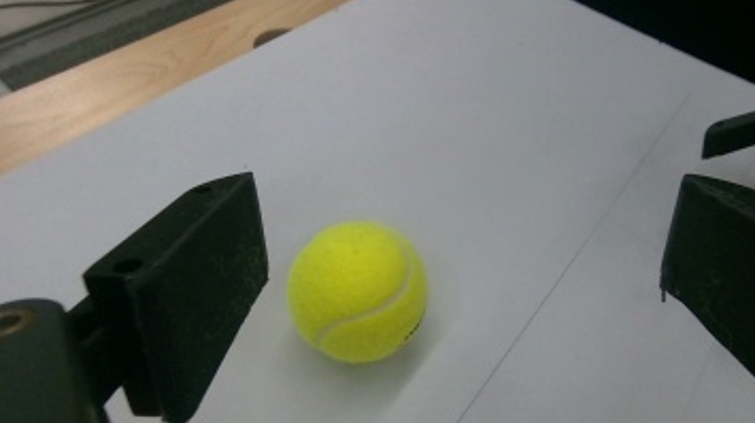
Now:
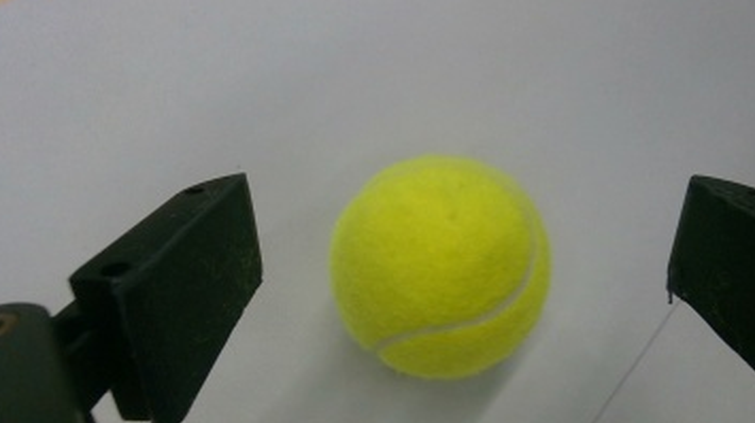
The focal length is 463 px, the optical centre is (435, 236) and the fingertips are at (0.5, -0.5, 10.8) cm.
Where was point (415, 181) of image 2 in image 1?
[335, 235]
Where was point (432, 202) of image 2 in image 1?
[344, 245]
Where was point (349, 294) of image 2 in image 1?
[299, 305]
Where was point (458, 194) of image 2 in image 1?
[359, 239]
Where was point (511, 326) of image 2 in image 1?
[396, 317]
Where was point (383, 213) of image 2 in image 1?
[316, 254]
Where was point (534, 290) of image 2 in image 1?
[411, 295]
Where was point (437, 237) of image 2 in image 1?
[347, 264]
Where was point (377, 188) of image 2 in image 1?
[313, 242]
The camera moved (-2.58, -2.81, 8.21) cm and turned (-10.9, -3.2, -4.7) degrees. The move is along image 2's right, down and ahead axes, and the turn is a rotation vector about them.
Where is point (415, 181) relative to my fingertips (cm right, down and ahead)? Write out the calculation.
Match in image 1: (335, 235)
Lens distortion: small
Corrected for the turn = (335, 235) rotated by (10.9, 3.2, 4.7) degrees = (364, 139)
Shift in x = 364 - 415 = -51 px
Pixels from centre = 364 - 435 = -71 px
Depth = (focal length * move right - pixels from centre * move ahead) / shift = (463 * (-2.58) - (-71) * 8.21) / (-51) = (-1194.54 - (-582.91)) / (-51) = -611.63 / (-51) = 12.0 cm
Right of the camera = (x - centre x) * depth / focal length = (415 - 435) * 12.0 / 463 = -0.5 cm
Down from the camera = (y - centre y) * depth / focal length = (181 - 236) * 12.0 / 463 = -1.4 cm
Offset = (right, down, depth) - fingertips = (-0.5, -1.4, 12.0) - (0.5, -0.5, 10.8) = (-1.0, -0.9, 1.2) cm
Would closing now pinch that exact spot? maybe
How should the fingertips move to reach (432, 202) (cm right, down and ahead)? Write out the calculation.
Match in image 1: (344, 245)
Lens distortion: small
Corrected for the turn = (344, 245) rotated by (10.9, 3.2, 4.7) degrees = (373, 150)
Shift in x = 373 - 432 = -59 px
Pixels from centre = 373 - 435 = -62 px
Depth = (focal length * move right - pixels from centre * move ahead) / shift = (463 * (-2.58) - (-62) * 8.21) / (-59) = (-1194.54 - (-509.02)) / (-59) = -685.52 / (-59) = 11.6 cm
Right of the camera = (x - centre x) * depth / focal length = (432 - 435) * 11.6 / 463 = -0.1 cm
Down from the camera = (y - centre y) * depth / focal length = (202 - 236) * 11.6 / 463 = -0.9 cm
Offset = (right, down, depth) - fingertips = (-0.1, -0.9, 11.6) - (0.5, -0.5, 10.8) = (-0.6, -0.4, 0.8) cm
Would closing now pinch that exact spot? maybe
